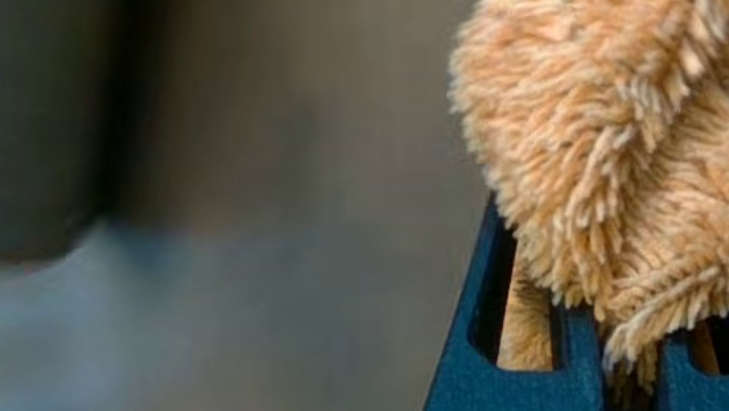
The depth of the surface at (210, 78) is 340 millimetres.
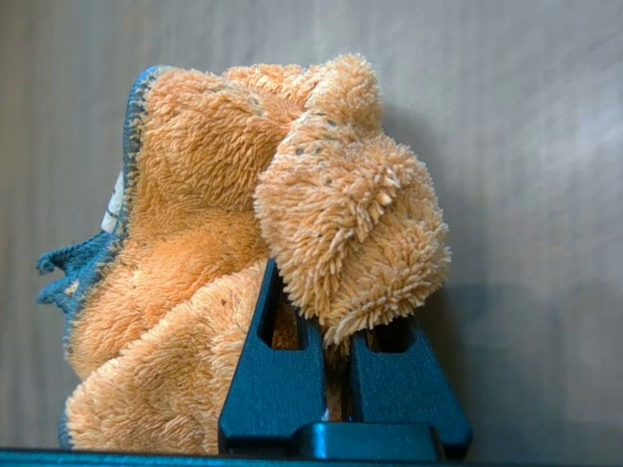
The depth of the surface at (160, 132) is 114 millimetres.
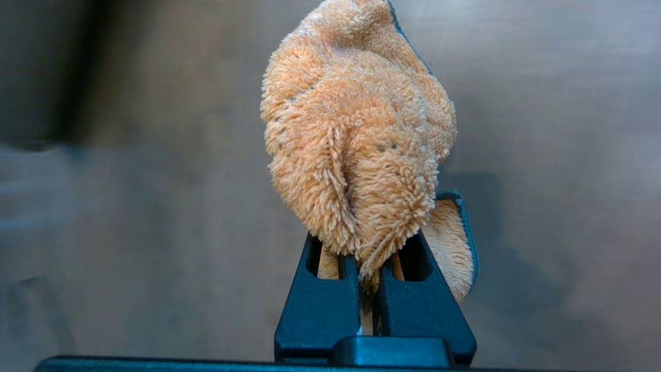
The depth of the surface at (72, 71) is 419 millimetres.
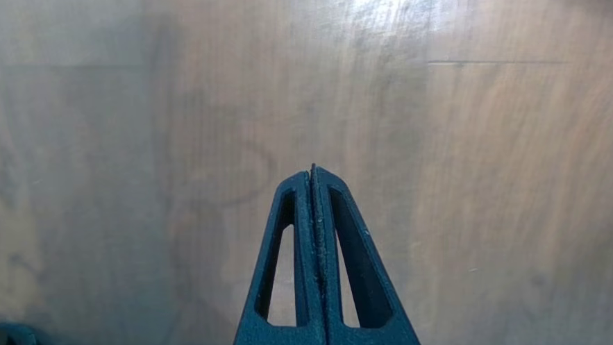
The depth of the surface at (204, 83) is 394 millimetres.
